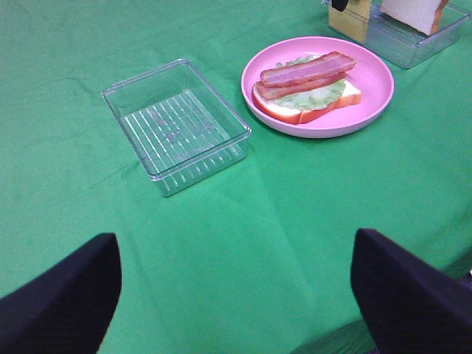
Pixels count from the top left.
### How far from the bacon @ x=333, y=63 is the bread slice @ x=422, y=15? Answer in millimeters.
207 millimeters

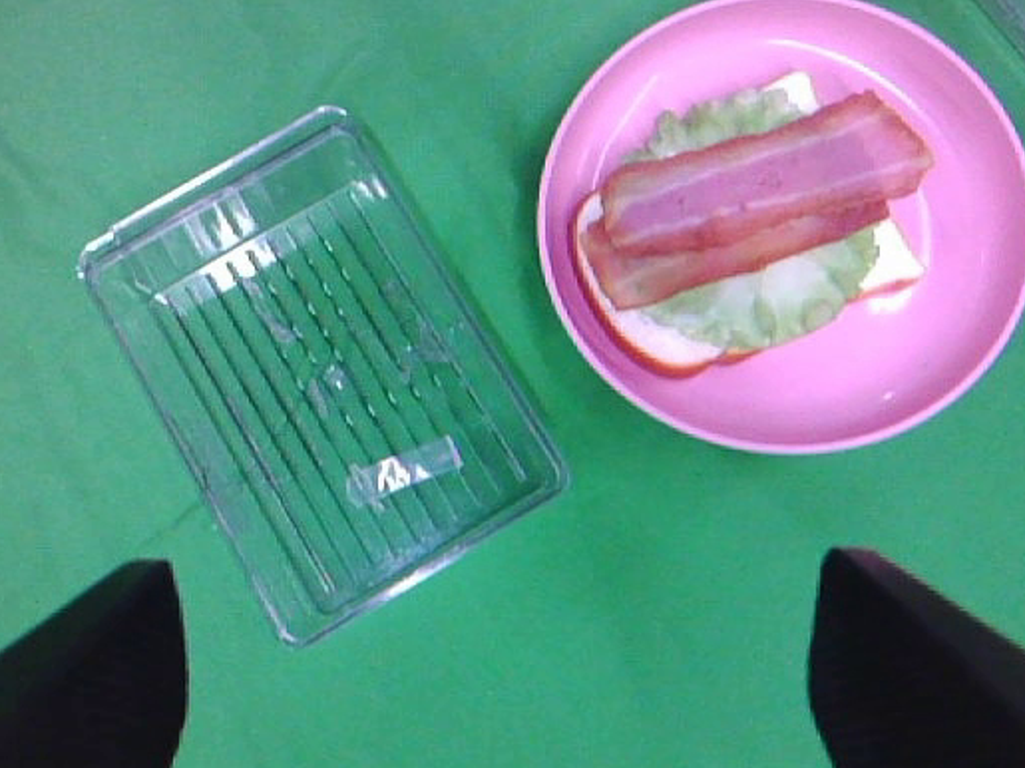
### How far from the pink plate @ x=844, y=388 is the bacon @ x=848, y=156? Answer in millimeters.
100 millimeters

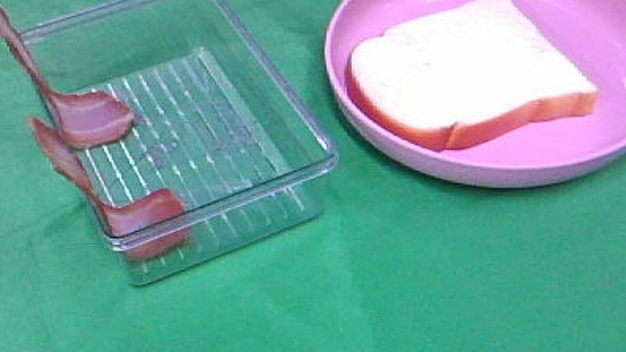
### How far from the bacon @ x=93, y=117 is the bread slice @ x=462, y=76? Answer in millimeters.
232 millimeters

